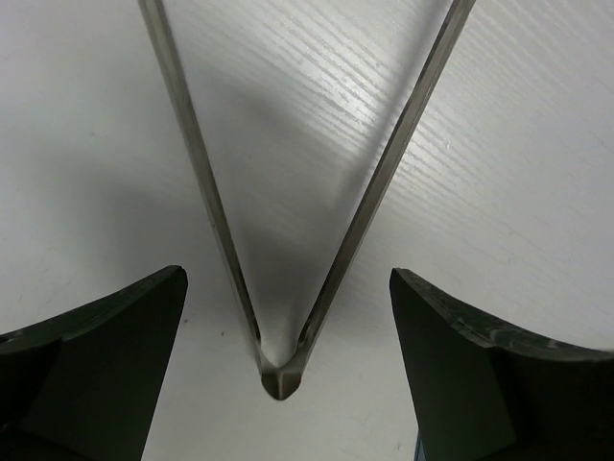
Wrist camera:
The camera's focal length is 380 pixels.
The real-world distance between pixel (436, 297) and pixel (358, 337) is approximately 10.5cm.
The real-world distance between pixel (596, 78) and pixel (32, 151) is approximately 25.6cm.
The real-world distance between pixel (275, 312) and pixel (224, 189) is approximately 7.0cm.
